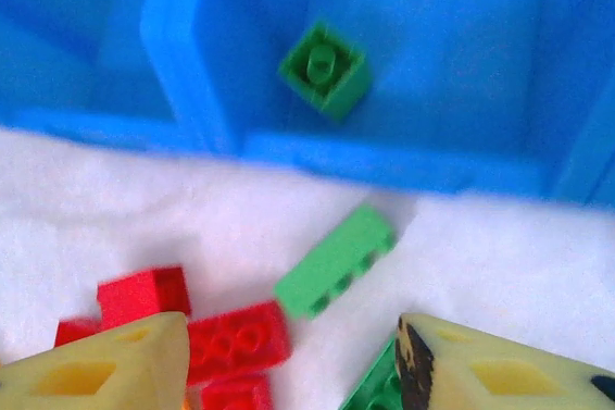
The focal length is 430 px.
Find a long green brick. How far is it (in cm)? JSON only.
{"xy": [337, 262], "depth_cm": 20.4}
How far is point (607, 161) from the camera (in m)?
0.136
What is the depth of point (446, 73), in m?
0.228
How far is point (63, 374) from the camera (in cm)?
7.0
